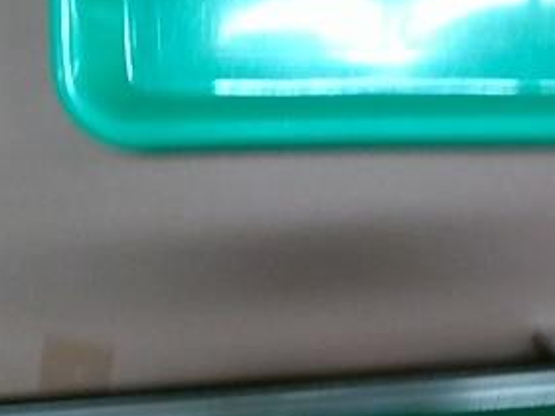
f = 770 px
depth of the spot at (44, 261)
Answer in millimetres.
325
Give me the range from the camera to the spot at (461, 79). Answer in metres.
0.298
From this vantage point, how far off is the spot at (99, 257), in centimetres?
32.2
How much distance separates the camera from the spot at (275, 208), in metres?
0.312
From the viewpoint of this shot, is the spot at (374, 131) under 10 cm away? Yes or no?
no
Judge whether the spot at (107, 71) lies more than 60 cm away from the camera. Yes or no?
no
